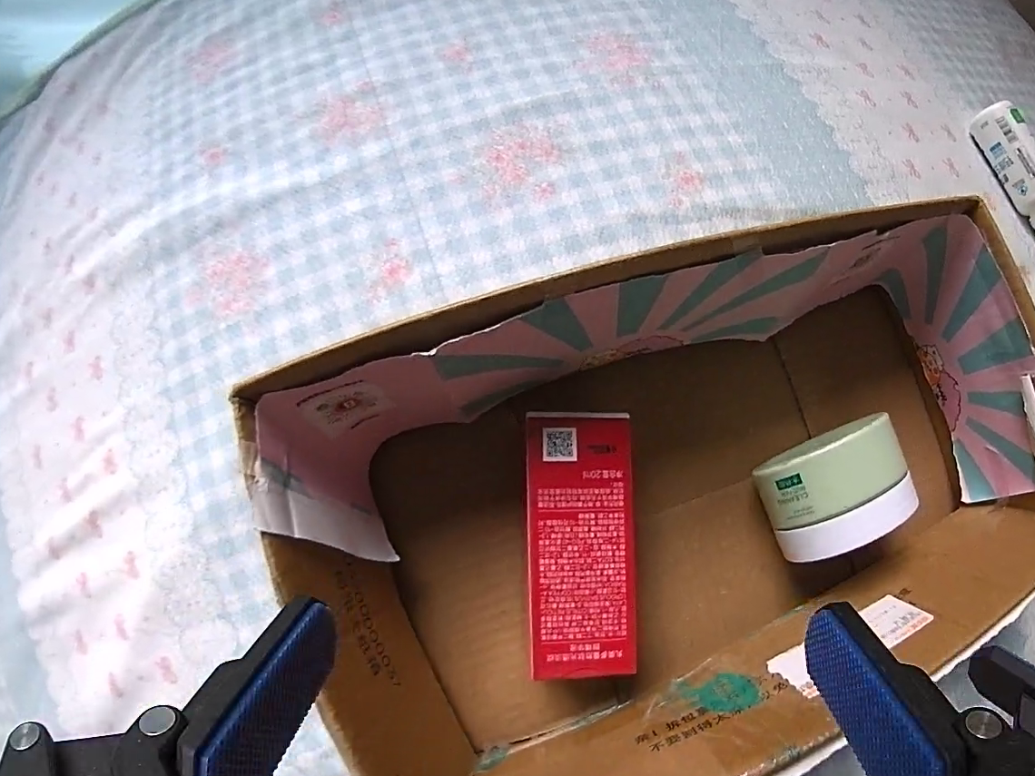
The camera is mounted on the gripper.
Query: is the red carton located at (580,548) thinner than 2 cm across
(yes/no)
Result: no
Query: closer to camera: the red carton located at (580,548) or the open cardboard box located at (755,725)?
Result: open cardboard box
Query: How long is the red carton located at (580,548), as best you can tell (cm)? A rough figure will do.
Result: 10
